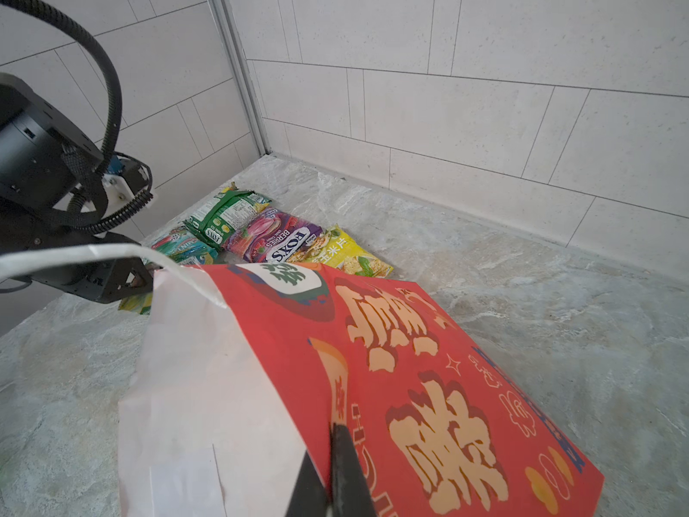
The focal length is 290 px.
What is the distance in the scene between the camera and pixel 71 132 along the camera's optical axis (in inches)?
9.54

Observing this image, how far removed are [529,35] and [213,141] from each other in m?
0.67

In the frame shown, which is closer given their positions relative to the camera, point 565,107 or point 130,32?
point 565,107

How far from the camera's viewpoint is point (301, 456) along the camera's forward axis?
199 millimetres

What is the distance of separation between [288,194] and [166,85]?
13.12 inches

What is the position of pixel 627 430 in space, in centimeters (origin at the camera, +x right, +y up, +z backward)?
(29.3, -16.7, -30.5)

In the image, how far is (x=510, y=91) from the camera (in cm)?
43.5

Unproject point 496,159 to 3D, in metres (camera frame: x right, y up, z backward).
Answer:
(0.246, 0.149, -0.496)

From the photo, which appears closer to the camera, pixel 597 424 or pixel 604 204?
pixel 597 424

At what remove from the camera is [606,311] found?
397 millimetres

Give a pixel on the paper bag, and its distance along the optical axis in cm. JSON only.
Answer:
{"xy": [423, 380], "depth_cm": 17.8}

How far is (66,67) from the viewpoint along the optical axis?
1.641 ft

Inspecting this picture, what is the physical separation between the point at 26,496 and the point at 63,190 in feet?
1.16

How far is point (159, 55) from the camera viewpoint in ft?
1.97

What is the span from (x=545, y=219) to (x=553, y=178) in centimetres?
6.7

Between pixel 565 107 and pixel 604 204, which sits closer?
pixel 565 107

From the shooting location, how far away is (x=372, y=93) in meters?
0.57

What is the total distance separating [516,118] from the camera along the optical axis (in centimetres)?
44.9
